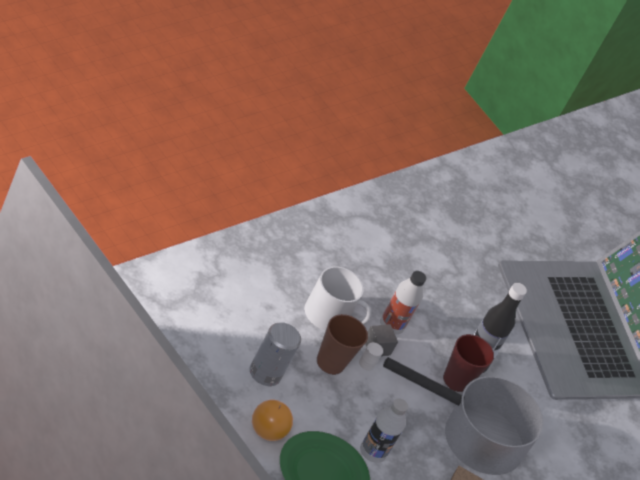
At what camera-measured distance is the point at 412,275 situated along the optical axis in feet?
17.074

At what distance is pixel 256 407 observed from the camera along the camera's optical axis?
4.983m

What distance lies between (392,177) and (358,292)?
0.438 m

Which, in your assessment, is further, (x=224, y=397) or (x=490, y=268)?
(x=490, y=268)

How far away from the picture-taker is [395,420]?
4.978 meters

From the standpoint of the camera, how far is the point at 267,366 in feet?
16.554

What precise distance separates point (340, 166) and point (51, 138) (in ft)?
2.462

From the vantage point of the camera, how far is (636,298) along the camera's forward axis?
5.524 metres

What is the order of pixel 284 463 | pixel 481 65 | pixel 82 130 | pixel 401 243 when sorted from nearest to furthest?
1. pixel 284 463
2. pixel 401 243
3. pixel 82 130
4. pixel 481 65

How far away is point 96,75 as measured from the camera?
656.6cm

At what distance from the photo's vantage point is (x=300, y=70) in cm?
683.6

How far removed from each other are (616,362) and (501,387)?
13.84 inches

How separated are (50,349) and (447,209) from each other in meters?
1.152

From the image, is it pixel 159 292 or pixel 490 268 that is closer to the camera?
pixel 159 292

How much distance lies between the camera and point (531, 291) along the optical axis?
549.4 centimetres

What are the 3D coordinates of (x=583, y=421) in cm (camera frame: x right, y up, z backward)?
(52.6, -36.2, -531.6)

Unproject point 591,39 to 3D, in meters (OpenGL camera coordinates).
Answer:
(0.673, 0.497, -6.599)
